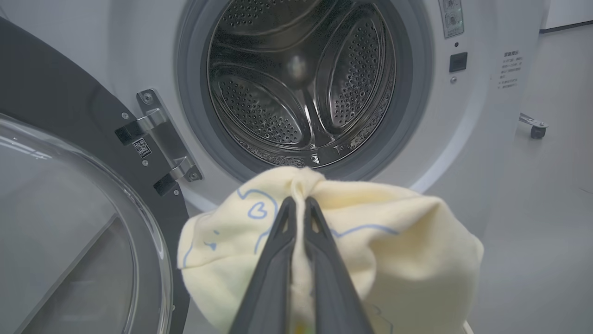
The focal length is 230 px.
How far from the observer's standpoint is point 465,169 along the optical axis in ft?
1.124

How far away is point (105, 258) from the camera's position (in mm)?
221

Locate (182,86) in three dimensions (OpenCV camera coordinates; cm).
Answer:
(-14.6, -12.0, 29.3)

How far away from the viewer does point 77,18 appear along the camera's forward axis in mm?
235

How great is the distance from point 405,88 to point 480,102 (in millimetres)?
100

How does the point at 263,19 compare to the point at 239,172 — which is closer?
the point at 239,172

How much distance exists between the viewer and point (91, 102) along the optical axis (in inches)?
8.80

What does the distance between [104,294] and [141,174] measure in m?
0.128

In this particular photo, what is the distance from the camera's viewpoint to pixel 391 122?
0.331m

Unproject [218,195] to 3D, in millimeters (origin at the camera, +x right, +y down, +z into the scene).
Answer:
(-126, 27, 378)

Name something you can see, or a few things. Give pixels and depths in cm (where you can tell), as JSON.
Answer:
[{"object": "clothes", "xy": [393, 245]}, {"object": "metal hinge", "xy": [160, 138], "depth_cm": 30.6}]

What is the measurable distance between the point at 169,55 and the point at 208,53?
48 millimetres

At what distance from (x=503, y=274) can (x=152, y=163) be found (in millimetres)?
698

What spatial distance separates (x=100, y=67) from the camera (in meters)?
0.263

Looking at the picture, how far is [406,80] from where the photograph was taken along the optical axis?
0.960 ft

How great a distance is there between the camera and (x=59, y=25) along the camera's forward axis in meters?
0.228

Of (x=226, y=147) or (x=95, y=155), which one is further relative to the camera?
(x=226, y=147)

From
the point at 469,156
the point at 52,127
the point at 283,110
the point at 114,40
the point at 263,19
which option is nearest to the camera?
the point at 52,127
